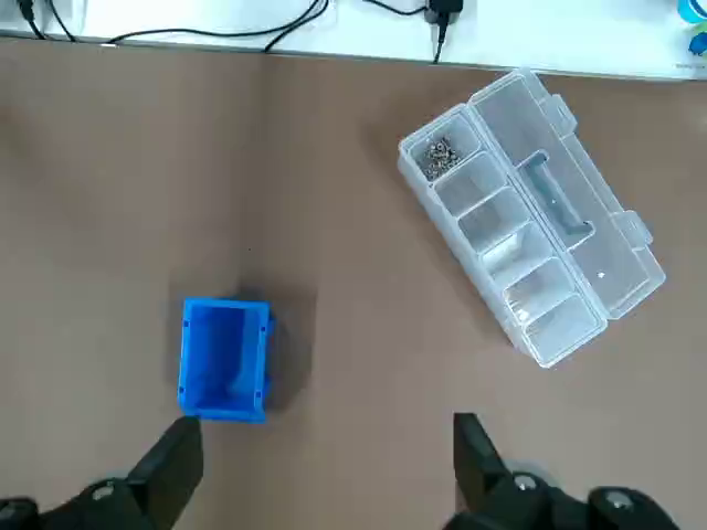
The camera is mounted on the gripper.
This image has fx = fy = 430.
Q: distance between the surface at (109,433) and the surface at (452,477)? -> 52.3 cm
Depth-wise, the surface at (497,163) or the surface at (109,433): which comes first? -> the surface at (497,163)
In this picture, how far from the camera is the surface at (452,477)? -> 64.7 cm
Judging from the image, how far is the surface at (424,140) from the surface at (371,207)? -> 12.6 cm
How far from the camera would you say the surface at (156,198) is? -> 64.7 cm
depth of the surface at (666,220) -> 65.5 cm
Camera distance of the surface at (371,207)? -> 65.0 cm
